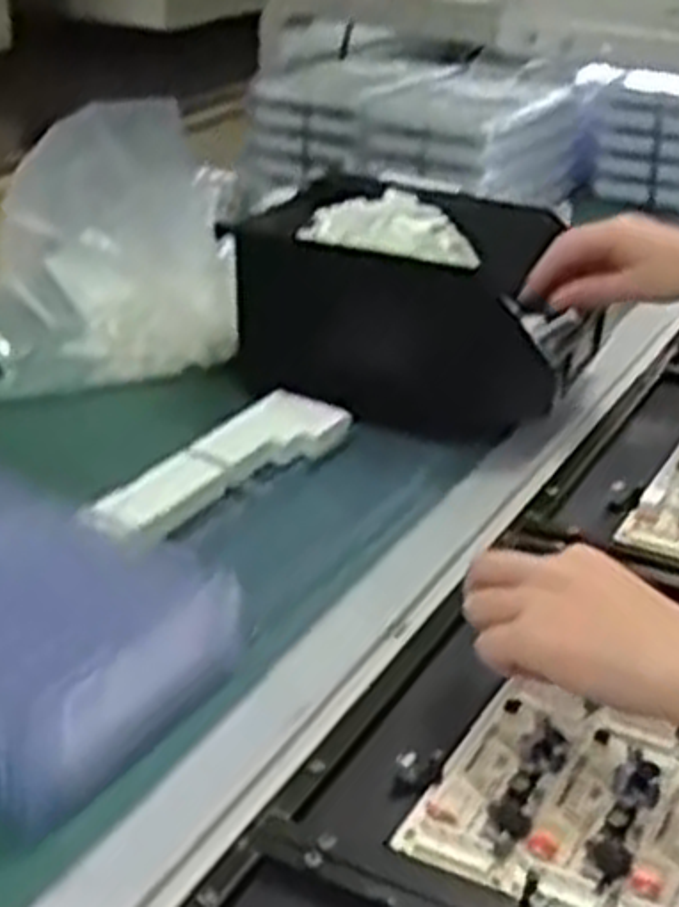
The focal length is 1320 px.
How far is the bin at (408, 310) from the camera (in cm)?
89.4
